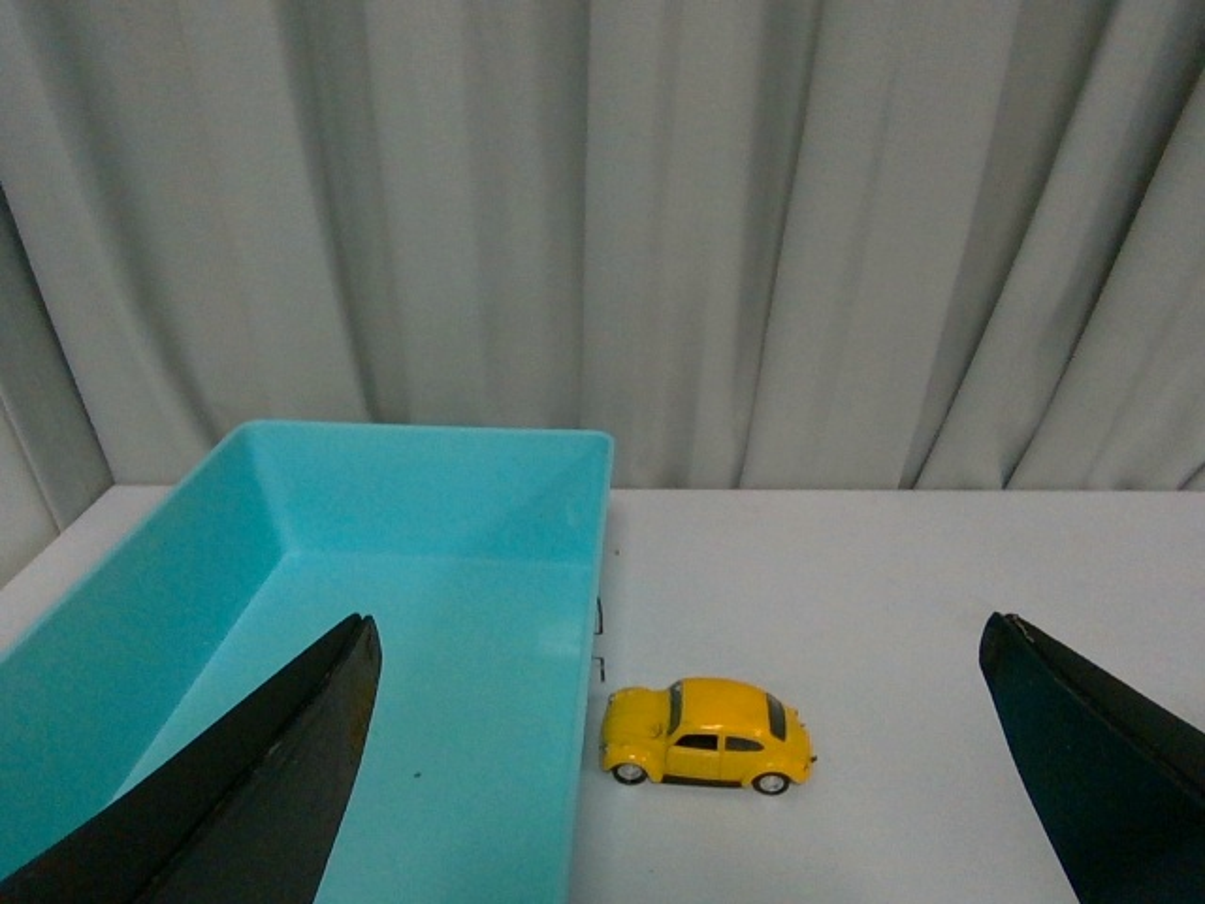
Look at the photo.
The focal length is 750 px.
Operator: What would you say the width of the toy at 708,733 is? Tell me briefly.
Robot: Edge to edge, the toy at 708,733 spans 51 mm.
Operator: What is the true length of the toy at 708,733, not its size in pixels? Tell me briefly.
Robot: Physically, the toy at 708,733 is about 104 mm in length.
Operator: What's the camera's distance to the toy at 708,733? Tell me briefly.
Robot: From the lens, the toy at 708,733 is about 360 mm away.
